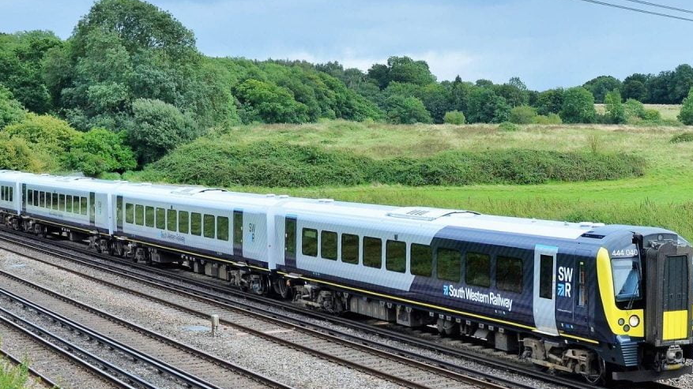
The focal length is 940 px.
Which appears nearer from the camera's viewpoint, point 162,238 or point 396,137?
point 162,238

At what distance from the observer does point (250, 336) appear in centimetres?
2134

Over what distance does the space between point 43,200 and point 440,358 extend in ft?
97.9

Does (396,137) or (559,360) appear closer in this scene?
(559,360)

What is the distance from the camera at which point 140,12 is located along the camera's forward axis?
256ft

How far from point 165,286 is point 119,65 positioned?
158ft

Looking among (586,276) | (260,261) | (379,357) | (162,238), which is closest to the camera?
(586,276)

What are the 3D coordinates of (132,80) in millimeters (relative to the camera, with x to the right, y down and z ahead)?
(-16478, -8811, 72768)

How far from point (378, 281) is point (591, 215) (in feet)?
38.3

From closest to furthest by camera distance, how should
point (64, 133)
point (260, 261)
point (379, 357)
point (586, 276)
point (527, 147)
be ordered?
point (586, 276) < point (379, 357) < point (260, 261) < point (527, 147) < point (64, 133)

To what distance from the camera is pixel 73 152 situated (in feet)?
214

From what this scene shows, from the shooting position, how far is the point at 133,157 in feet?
219

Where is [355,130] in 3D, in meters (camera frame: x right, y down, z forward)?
(0.71, -5.21, 77.09)

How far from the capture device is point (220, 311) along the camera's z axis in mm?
24744

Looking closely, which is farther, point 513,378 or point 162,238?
point 162,238

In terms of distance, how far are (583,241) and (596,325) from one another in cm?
153

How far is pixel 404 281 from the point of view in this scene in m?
20.9

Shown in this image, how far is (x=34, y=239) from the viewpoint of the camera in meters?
44.1

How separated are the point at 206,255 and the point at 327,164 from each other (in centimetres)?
2800

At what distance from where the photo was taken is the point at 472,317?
62.1 ft

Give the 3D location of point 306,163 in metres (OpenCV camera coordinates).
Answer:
(-2.44, -1.90, 58.36)

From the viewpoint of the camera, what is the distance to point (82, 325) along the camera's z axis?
22367 millimetres

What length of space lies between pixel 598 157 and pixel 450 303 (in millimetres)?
34186
